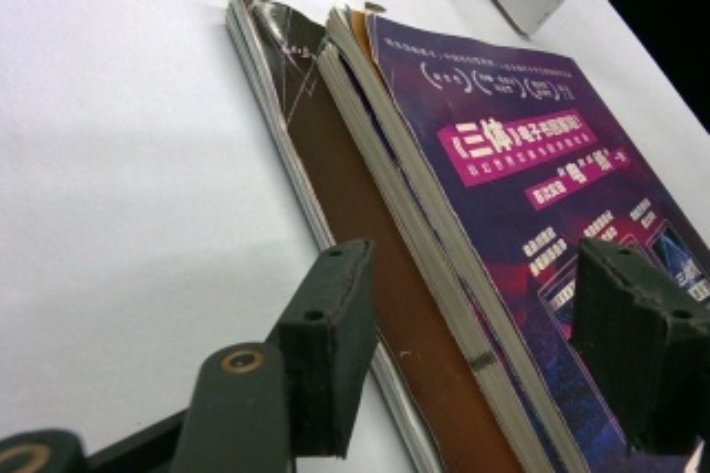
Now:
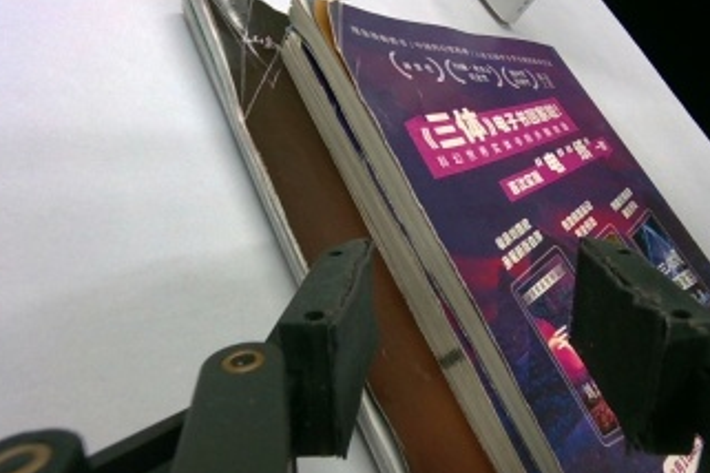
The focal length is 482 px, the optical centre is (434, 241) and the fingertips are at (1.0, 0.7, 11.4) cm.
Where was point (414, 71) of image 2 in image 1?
[444, 82]
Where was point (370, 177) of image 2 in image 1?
[405, 185]
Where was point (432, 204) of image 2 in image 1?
[464, 212]
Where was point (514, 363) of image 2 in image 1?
[543, 367]
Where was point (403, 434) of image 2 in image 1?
[439, 434]
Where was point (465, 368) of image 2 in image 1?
[496, 370]
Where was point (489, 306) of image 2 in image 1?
[520, 311]
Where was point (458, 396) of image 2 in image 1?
[489, 398]
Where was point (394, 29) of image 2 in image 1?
[423, 41]
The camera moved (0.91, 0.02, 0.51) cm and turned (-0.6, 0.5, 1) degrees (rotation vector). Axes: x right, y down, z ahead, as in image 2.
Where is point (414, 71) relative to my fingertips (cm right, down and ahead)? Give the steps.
Match in image 1: (444, 82)
Lens distortion: small
With the camera's turn undone = (444, 82) rotated by (0.6, -0.5, -1) degrees = (437, 76)
Shift in x = 437 - 414 = 23 px
Pixels from centre = 437 - 434 = 3 px
Depth = (focal length * move right - pixels from centre * move ahead) / shift = (482 * 0.91 - 3 * 0.51) / 23 = (438.62 - 1.53) / 23 = 437.09 / 23 = 19.0 cm
Right of the camera = (x - centre x) * depth / focal length = (414 - 434) * 19.0 / 482 = -0.8 cm
Down from the camera = (y - centre y) * depth / focal length = (71 - 241) * 19.0 / 482 = -6.7 cm
Offset = (right, down, depth) - fingertips = (-0.8, -6.7, 19.0) - (1.0, 0.7, 11.4) = (-1.8, -7.4, 7.6) cm
Would closing now pinch that exact spot? no
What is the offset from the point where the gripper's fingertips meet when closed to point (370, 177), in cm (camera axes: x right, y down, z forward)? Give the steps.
Match in image 1: (405, 185)
Lens distortion: small
With the camera's turn undone = (405, 185) rotated by (0.6, -0.5, -1) degrees = (400, 180)
Shift in x = 400 - 370 = 30 px
Pixels from centre = 400 - 434 = -34 px
Depth = (focal length * move right - pixels from centre * move ahead) / shift = (482 * 0.91 - (-34) * 0.51) / 30 = (438.62 - (-17.34)) / 30 = 455.96 / 30 = 15.2 cm
Right of the camera = (x - centre x) * depth / focal length = (370 - 434) * 15.2 / 482 = -2.0 cm
Down from the camera = (y - centre y) * depth / focal length = (177 - 241) * 15.2 / 482 = -2.0 cm
Offset = (right, down, depth) - fingertips = (-2.0, -2.0, 15.2) - (1.0, 0.7, 11.4) = (-3.0, -2.7, 3.8) cm
Would closing now pinch that exact spot? no
